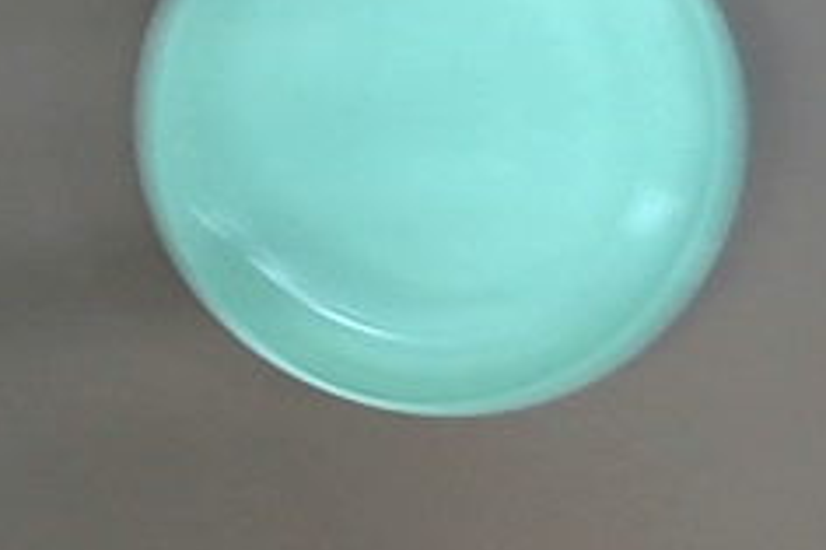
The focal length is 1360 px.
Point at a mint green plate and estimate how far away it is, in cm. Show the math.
Position in the image: (446, 106)
Opposite edges: (138, 124), (743, 124)
Size in the image = 743 - 138 = 605 px
True size ≈ 20.1 cm
Distance = focal length * true size / size in the image = 1360 * 20.1 / 605 = 45.2 cm
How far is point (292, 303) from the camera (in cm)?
48.1
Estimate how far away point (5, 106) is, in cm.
48.2
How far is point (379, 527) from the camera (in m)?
0.518
